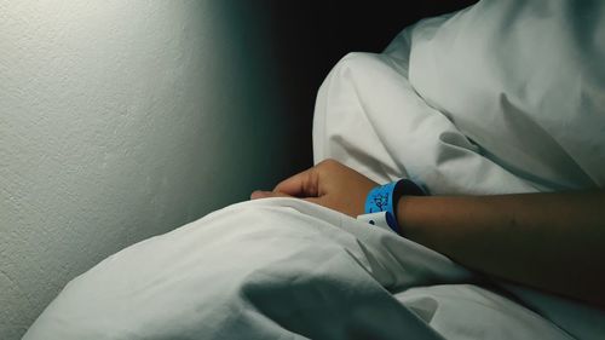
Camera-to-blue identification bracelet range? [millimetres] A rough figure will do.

567 mm

